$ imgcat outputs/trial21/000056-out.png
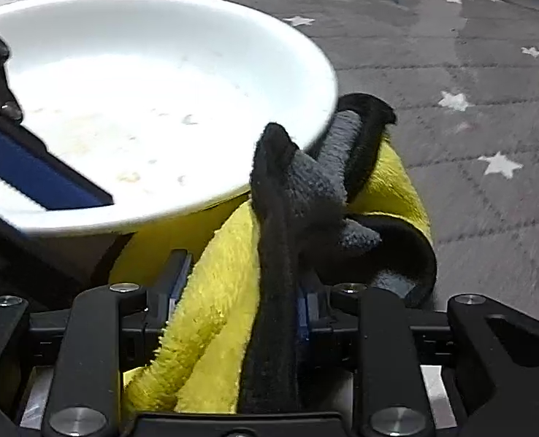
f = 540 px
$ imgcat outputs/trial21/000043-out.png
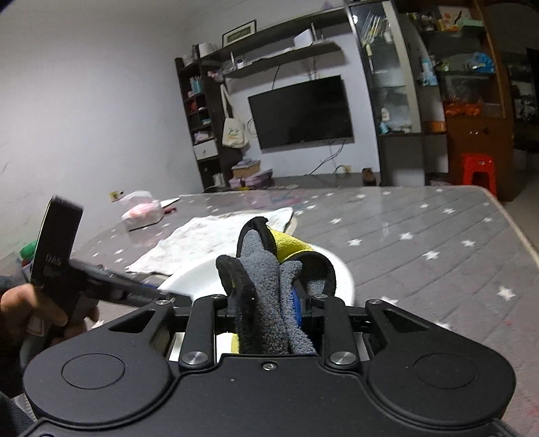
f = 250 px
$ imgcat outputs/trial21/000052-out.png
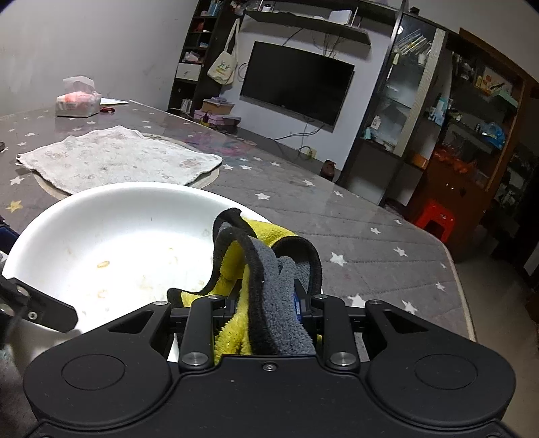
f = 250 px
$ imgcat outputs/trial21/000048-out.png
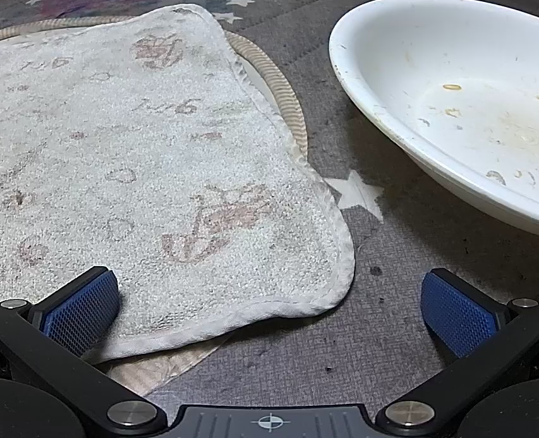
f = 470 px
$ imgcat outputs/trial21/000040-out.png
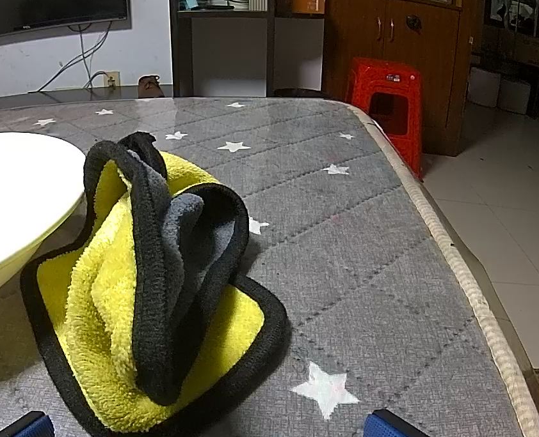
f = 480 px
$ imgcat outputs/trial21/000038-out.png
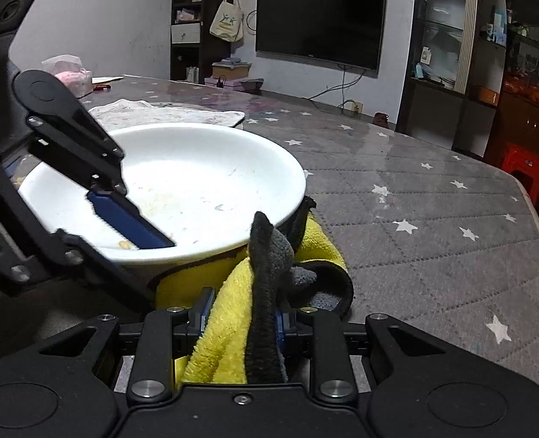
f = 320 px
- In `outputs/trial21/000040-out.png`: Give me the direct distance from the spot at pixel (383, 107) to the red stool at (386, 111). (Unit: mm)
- The actual distance between the spot at pixel (383, 107) and the red stool at (386, 111) is close to 22 mm.
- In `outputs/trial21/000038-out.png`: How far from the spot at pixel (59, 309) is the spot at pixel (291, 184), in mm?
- Between the spot at pixel (291, 184) and the spot at pixel (59, 309), the distance is 171 mm.
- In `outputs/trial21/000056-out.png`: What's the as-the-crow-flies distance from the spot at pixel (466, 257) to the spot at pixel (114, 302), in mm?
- The distance of the spot at pixel (466, 257) from the spot at pixel (114, 302) is about 161 mm.
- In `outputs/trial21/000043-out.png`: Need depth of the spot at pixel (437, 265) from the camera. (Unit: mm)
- The depth of the spot at pixel (437, 265) is 271 mm.
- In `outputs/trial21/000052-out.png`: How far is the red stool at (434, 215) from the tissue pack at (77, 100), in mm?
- The tissue pack at (77, 100) lies at a distance from the red stool at (434, 215) of about 2161 mm.
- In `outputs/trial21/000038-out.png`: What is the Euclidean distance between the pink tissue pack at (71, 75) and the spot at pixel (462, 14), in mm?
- Measured in 3D, the distance from the pink tissue pack at (71, 75) to the spot at pixel (462, 14) is 2003 mm.
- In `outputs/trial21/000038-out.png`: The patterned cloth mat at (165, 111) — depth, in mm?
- From where the picture was taken, the patterned cloth mat at (165, 111) is about 527 mm away.
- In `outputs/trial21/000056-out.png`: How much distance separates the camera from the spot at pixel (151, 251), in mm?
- As far as I can tell, the spot at pixel (151, 251) is 168 mm from the camera.
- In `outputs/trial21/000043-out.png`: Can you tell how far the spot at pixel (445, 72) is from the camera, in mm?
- As far as I can tell, the spot at pixel (445, 72) is 1576 mm from the camera.
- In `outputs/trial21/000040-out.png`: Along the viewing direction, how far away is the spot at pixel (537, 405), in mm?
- The camera's distance to the spot at pixel (537, 405) comes out to 157 mm.
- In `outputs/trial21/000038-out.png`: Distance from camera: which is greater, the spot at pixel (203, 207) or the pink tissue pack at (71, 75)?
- From the camera's viewpoint, the farther of the spot at pixel (203, 207) and the pink tissue pack at (71, 75) is the pink tissue pack at (71, 75).
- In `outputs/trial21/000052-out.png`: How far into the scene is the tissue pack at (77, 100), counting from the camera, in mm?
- As far as I can tell, the tissue pack at (77, 100) is 452 mm from the camera.
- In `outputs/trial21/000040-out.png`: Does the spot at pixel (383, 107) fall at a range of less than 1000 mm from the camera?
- no
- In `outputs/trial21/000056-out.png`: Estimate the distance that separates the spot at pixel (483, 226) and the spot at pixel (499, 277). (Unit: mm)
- The distance separating the spot at pixel (483, 226) and the spot at pixel (499, 277) is roughly 32 mm.
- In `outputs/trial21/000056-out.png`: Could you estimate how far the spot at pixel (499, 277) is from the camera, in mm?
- The spot at pixel (499, 277) has a depth from the camera of 204 mm.
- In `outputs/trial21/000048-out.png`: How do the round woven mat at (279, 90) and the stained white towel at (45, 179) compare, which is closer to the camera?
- Between the round woven mat at (279, 90) and the stained white towel at (45, 179), the one closer to the camera is the stained white towel.
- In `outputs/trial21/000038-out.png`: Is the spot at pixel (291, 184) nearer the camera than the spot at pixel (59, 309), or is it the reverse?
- Between the spot at pixel (59, 309) and the spot at pixel (291, 184), the nearer to the camera turns out to be the spot at pixel (59, 309).
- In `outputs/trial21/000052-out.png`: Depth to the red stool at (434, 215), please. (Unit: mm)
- As far as I can tell, the red stool at (434, 215) is 1652 mm from the camera.
